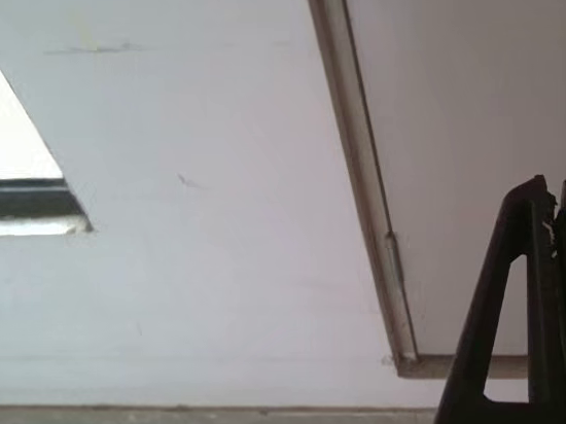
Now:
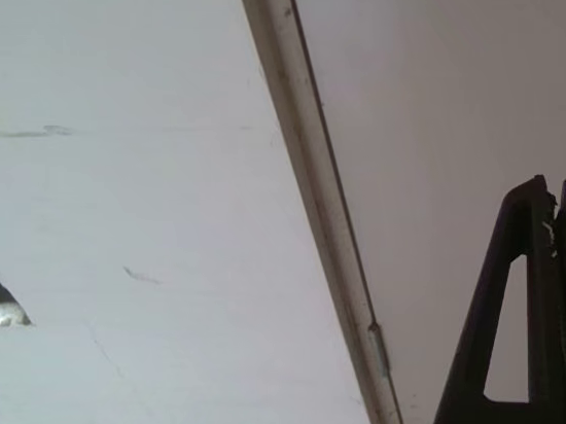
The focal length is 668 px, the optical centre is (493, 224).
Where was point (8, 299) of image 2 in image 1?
[76, 212]
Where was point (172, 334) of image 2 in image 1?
[215, 240]
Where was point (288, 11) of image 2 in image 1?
out of view
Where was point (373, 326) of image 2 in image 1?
[389, 235]
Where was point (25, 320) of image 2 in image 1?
[88, 228]
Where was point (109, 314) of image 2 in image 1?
[162, 220]
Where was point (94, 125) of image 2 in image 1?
[163, 41]
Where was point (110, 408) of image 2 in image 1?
[156, 315]
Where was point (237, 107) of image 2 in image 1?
[282, 24]
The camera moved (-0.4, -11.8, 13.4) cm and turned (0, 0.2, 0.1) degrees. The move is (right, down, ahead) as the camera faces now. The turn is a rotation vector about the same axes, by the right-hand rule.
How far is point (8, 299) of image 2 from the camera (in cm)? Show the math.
Same point in image 1: (76, 212)
Lens distortion: too large to triangulate
Estimated depth ~ 86.6 cm
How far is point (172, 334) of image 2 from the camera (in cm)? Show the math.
Same point in image 1: (215, 240)
Lens distortion: small
With the camera's turn undone = (215, 240) rotated by (0, -0.2, -0.1) degrees = (212, 241)
Parallax in y = 241 - 334 = -93 px
Pixels from centre = 241 - 224 = 17 px
Depth = (focal length * move down - pixels from centre * move ahead) / parallax = (668 * (-11.8) - 17 * 13.4) / (-93) = (-7882.4 - 227.8) / (-93) = -8110.2 / (-93) = 87.2 cm
